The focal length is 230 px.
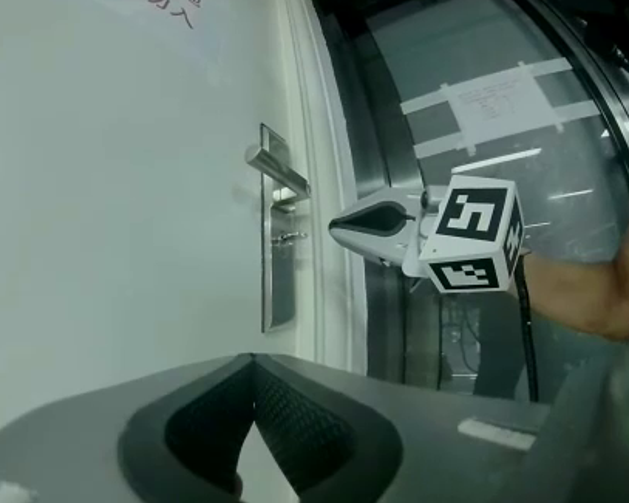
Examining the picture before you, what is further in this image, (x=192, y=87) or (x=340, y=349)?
(x=340, y=349)

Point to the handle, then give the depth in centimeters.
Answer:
[278,171], 27.5 centimeters

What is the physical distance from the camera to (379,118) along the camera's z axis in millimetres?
799

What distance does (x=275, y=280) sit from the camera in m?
0.331

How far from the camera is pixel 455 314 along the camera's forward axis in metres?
0.646

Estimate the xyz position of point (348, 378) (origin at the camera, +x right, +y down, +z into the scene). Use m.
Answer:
(0.015, 0.050, 0.088)

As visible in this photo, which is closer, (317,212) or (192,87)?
(192,87)

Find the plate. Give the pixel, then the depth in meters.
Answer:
(275, 266), 0.333 meters

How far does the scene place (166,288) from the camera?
0.193 metres

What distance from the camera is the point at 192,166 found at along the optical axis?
0.760ft

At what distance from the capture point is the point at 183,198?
218 mm

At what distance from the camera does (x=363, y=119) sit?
707mm

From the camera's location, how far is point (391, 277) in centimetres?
67.7

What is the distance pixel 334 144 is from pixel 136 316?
49.0 centimetres

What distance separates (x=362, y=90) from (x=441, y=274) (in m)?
0.771

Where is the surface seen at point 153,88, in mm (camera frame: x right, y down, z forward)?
(-172, -187, 187)

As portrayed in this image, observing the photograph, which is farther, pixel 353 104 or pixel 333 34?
pixel 333 34

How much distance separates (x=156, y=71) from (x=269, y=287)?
0.319 metres

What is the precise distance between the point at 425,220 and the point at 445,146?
2.127ft
